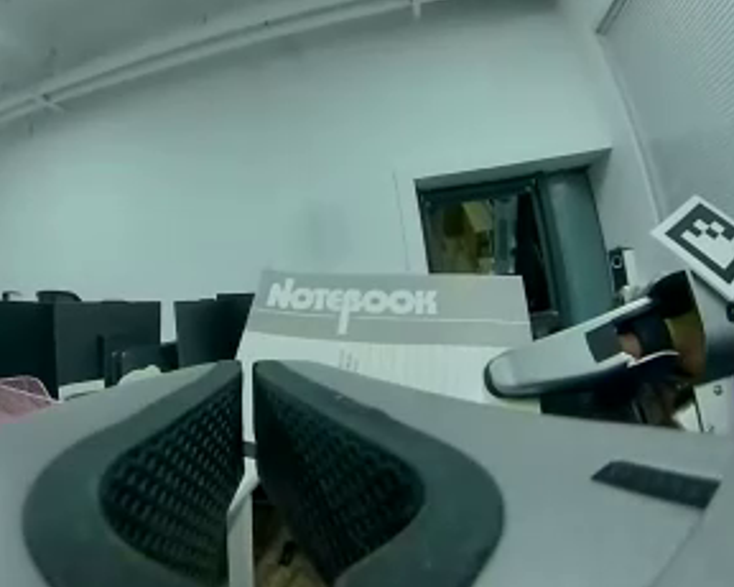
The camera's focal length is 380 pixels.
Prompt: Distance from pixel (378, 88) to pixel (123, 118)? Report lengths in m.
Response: Approx. 1.98 m

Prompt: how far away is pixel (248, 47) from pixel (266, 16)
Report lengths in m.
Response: Approx. 0.55 m

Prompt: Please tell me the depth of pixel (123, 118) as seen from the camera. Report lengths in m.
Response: Approx. 2.34 m

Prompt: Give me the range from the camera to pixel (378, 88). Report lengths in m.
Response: Approx. 2.22 m

